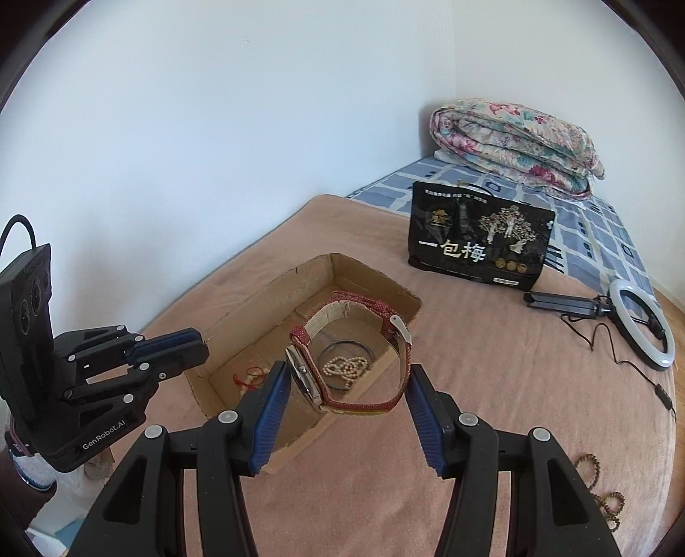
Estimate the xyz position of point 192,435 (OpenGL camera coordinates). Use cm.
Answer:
(-5.2, -4.7, -7.0)

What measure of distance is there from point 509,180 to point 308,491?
1138mm

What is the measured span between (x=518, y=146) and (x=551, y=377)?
2.995 ft

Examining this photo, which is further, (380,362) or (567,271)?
(567,271)

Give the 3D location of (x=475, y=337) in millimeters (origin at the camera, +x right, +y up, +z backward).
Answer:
(181, -55, -333)

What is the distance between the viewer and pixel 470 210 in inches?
13.97

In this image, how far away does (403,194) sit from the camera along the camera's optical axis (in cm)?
71.2

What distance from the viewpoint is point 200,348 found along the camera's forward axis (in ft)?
0.524

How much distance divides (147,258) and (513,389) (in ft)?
1.960

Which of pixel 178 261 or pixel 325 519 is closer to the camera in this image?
pixel 325 519

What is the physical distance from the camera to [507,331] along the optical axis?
333mm

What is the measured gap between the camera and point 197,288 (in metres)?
0.442

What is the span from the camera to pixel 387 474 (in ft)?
0.723

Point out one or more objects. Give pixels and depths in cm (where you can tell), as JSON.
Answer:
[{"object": "white ring light", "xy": [642, 326]}, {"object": "red-strap watch", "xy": [343, 369], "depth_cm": 31.0}, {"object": "brown bead bracelet", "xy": [604, 505]}, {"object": "open cardboard box", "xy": [368, 274], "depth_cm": 35.6}, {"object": "black snack bag", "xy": [480, 240], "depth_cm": 37.5}]

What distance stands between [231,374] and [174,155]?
1.201 ft

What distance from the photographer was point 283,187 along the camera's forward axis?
0.551 meters

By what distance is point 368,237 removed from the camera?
0.521 m

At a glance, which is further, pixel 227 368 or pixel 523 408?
pixel 227 368
